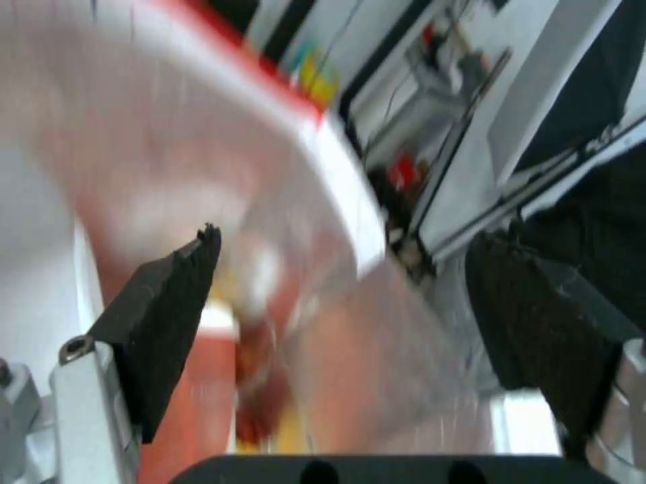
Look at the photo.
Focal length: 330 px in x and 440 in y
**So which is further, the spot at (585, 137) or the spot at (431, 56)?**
the spot at (431, 56)

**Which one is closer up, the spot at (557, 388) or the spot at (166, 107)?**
the spot at (557, 388)

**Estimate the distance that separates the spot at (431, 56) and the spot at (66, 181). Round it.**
1.81 m

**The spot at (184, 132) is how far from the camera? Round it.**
0.24 m

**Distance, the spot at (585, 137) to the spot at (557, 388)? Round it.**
1.60 m

